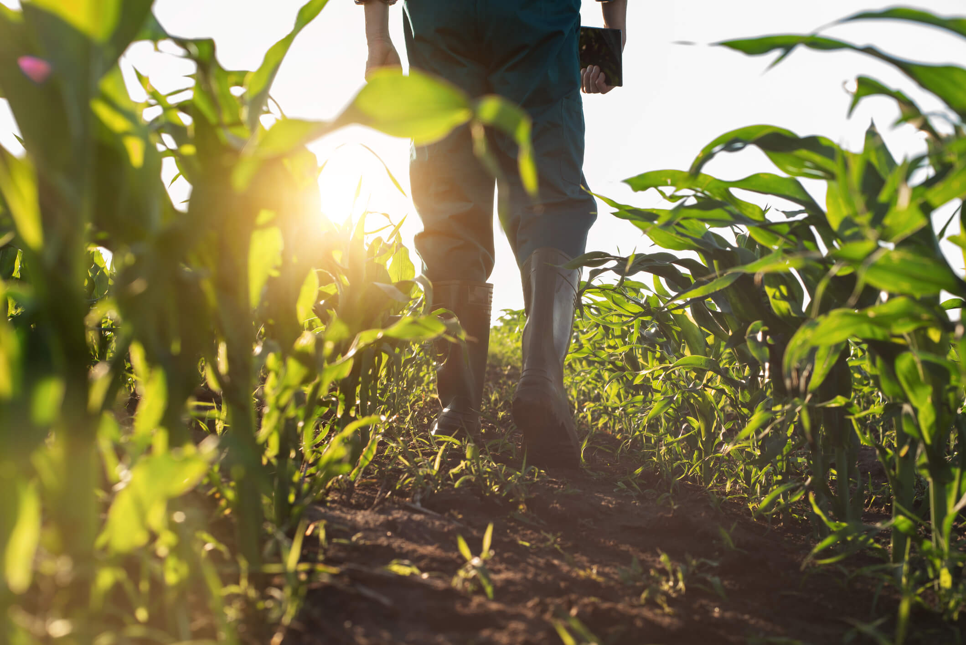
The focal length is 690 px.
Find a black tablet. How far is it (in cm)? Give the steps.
Location: (603, 52)
Opposite edges: (588, 27), (621, 85)
Apparent size = √((621 - 588)² + (85 - 27)²) = 67 px
Physical size ≈ 14.6 cm
Depth = focal length · physical size / apparent size = 690 · 14.6 / 67 = 150.4 cm
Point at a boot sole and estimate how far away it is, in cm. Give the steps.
Location: (546, 430)
Opposite edges: (520, 388), (568, 467)
Apparent size = √((568 - 520)² + (467 - 388)²) = 92 px
Physical size ≈ 15.4 cm
Depth = focal length · physical size / apparent size = 690 · 15.4 / 92 = 115.5 cm
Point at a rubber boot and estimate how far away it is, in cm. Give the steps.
Location: (548, 361)
Opposite edges: (546, 466), (548, 247)
Apparent size = √((548 - 546)² + (466 - 247)²) = 219 px
Physical size ≈ 38.2 cm
Depth = focal length · physical size / apparent size = 690 · 38.2 / 219 = 120.4 cm
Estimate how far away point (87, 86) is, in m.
0.508
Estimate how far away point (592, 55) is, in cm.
152.4
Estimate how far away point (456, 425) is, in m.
1.233
